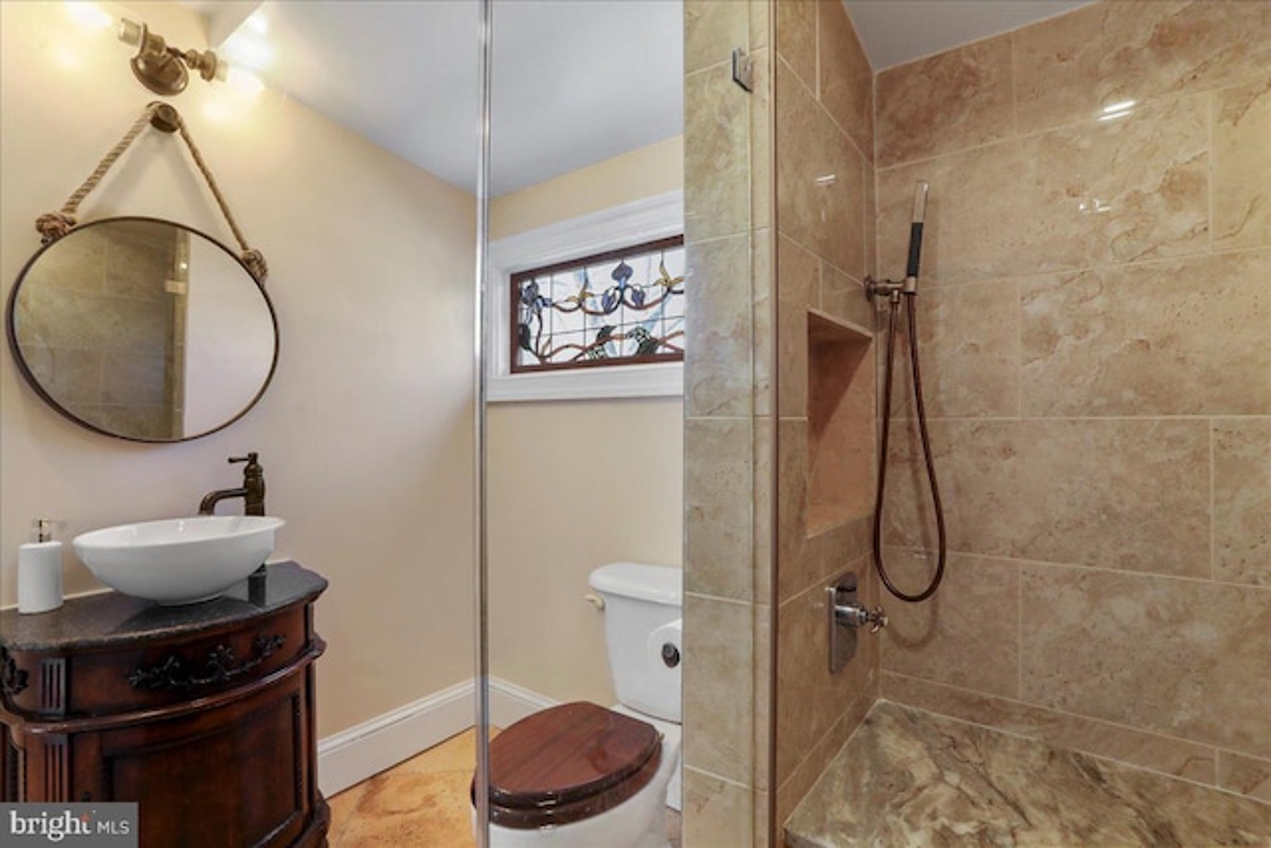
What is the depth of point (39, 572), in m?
1.13
